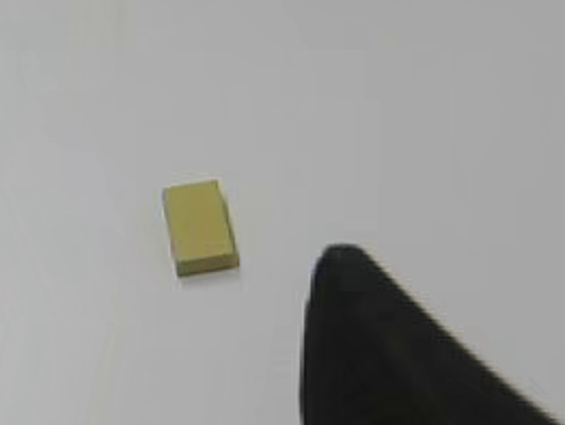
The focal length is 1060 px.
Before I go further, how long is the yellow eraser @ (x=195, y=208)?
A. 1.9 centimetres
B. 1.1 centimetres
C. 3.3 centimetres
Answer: C
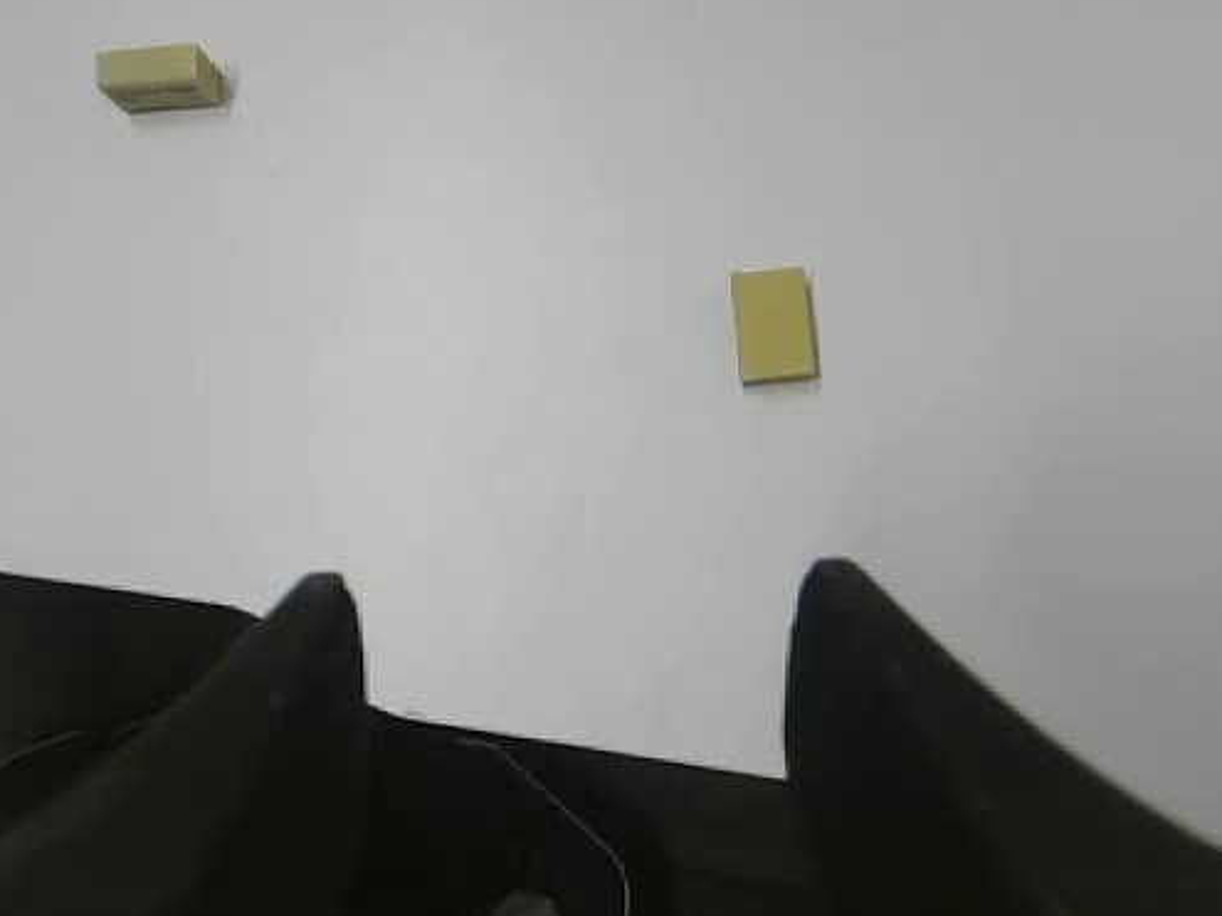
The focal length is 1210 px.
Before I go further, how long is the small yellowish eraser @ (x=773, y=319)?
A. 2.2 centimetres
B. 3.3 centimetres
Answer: B
